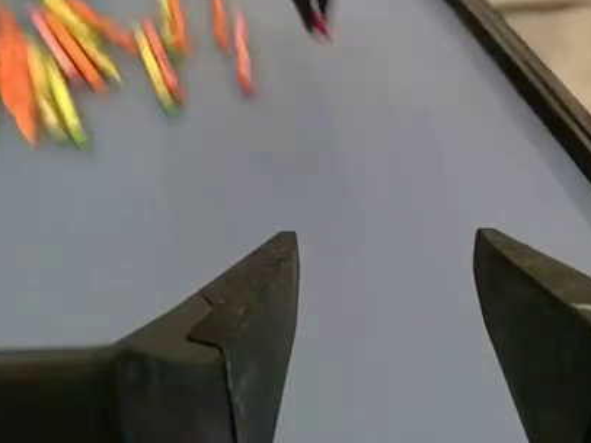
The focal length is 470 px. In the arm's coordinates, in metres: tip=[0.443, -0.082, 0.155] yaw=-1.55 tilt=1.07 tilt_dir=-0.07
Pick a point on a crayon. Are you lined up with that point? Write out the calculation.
Crayon: pixel (56, 79)
Spot straight below the gripper: (304, 423)
Gap right in the image ~ -0.182 m
Gap up in the image ~ 0.198 m
Image right, in the arm's axes = (cos(yaw), sin(yaw)) = (cos(-1.55), sin(-1.55)) = (0.021, -1.000)
Image up, in the arm's axes = (-sin(yaw), cos(yaw)) = (1.000, 0.021)
Move = gap right * image right + gap up * image up = -0.182 * (0.021, -1.000) + 0.198 * (1.000, 0.021) = (0.194, 0.186) m
Goal = tip + move = (0.443, -0.082) + (0.194, 0.186) = (0.637, 0.104) m
Distance to move = sqrt(0.194**2 + 0.186**2) = 0.269 m
Lined up (within 0.02 m)? 0.269 >= 0.02, so no
